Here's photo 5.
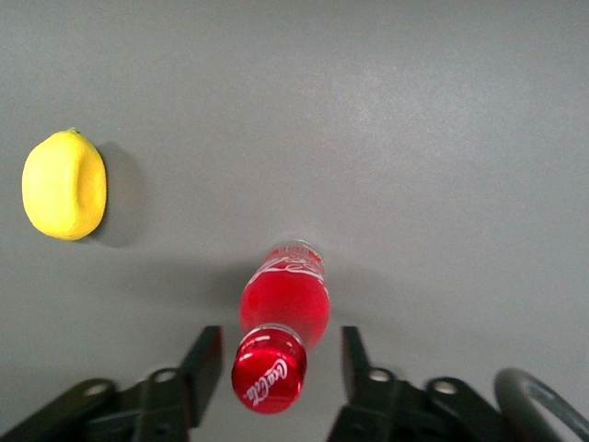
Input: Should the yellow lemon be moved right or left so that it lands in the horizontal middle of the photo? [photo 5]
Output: Right.
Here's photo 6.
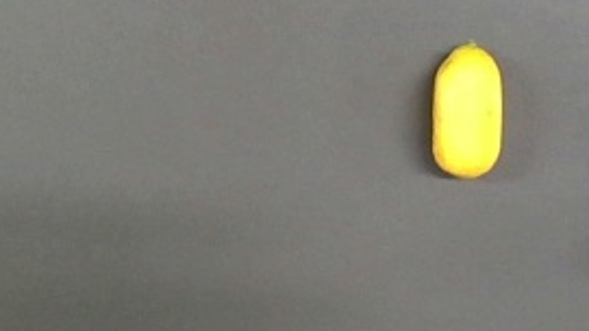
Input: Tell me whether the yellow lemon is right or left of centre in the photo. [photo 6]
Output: Right.
